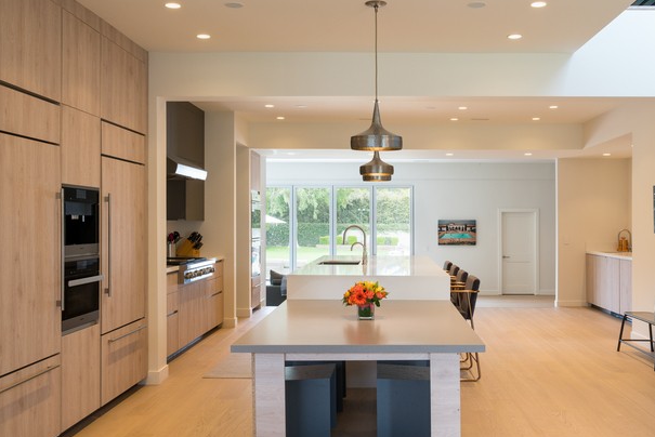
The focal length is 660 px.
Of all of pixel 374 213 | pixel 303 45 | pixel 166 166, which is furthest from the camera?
pixel 374 213

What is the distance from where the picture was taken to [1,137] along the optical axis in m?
3.43

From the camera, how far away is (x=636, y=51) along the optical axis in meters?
5.20

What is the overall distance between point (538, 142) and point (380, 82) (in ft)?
15.1

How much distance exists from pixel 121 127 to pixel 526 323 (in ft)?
19.9

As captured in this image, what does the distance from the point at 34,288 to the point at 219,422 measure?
5.16 ft

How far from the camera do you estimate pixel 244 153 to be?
931 cm

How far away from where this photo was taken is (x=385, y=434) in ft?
12.0

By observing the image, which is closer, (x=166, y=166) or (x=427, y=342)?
(x=427, y=342)

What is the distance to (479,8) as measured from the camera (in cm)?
424

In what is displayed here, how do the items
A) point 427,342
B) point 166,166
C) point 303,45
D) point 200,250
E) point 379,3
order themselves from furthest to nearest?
point 200,250, point 166,166, point 303,45, point 379,3, point 427,342

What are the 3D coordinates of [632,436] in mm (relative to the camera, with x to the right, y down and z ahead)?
(1946, 1392, 4028)

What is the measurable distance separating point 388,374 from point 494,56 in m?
2.96

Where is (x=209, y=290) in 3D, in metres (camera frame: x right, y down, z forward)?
(-1.39, 0.86, 7.92)

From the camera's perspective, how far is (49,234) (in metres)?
3.90

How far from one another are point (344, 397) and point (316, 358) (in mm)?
1487

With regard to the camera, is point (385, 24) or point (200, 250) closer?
point (385, 24)

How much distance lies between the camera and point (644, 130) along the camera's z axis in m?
6.94

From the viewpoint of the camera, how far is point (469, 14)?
4.37 metres

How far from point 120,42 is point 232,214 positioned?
3714 mm

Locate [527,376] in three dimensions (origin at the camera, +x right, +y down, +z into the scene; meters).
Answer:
(1.78, 1.41, 5.71)

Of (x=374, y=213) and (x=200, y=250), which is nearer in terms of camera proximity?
(x=200, y=250)

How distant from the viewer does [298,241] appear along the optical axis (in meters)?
13.3
